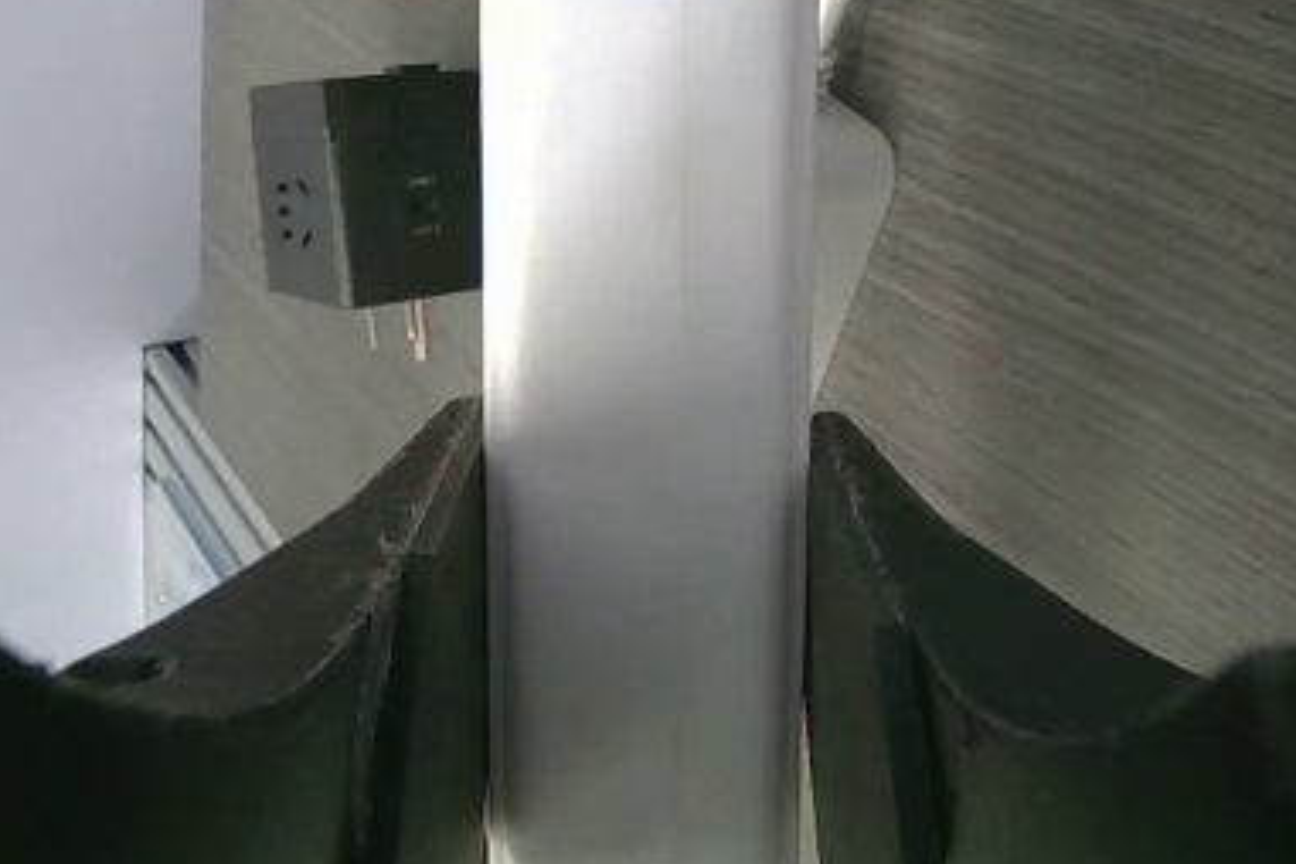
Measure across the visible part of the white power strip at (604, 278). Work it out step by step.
Real span ≈ 2.8 cm
Opposite edges: (488, 278), (807, 278)
Span in the image = 807 - 488 = 319 px
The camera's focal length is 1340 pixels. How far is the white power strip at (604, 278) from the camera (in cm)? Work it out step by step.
Distance = focal length * real span / span in the image = 1340 * 2.8 / 319 = 11.8 cm
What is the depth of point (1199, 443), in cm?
21.7
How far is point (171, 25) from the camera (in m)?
0.625
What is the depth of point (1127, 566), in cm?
23.1
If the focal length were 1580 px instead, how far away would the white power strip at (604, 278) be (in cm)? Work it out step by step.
Distance = focal length * real span / span in the image = 1580 * 2.8 / 319 = 13.9 cm
